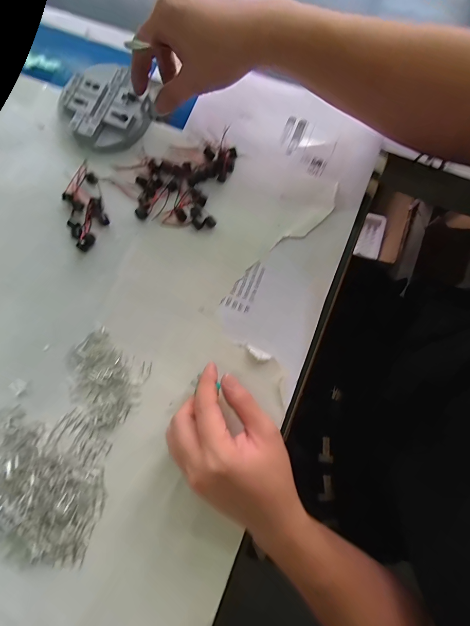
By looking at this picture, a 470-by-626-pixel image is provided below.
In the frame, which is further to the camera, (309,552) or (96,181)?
(96,181)

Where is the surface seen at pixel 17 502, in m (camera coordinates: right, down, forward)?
(-0.201, 0.176, 0.279)

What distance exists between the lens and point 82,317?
1.053 feet

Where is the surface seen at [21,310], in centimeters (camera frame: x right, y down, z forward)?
(-22.8, -0.2, 32.3)

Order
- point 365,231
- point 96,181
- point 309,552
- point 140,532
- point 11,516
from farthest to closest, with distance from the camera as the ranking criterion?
1. point 365,231
2. point 140,532
3. point 96,181
4. point 11,516
5. point 309,552

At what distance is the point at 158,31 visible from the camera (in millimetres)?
261

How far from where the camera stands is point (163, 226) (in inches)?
12.97

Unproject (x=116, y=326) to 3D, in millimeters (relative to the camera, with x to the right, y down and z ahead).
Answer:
(-125, 14, 317)

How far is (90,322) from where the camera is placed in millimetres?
319

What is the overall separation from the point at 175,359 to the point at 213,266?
0.347ft

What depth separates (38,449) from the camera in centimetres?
28.7

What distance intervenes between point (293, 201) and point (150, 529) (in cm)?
46.9

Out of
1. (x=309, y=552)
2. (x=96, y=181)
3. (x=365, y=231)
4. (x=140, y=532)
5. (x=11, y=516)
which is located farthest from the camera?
(x=365, y=231)

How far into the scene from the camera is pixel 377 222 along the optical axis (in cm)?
83.0

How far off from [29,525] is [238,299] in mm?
287

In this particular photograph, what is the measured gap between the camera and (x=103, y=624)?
0.296 meters

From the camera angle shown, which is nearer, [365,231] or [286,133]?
[286,133]

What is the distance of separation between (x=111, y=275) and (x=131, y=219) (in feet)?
0.218

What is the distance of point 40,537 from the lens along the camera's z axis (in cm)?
27.5

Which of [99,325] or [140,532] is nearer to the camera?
[99,325]

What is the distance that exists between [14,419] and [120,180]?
10.78 inches

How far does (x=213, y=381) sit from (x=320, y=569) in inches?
6.90

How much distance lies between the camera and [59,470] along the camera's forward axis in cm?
28.6
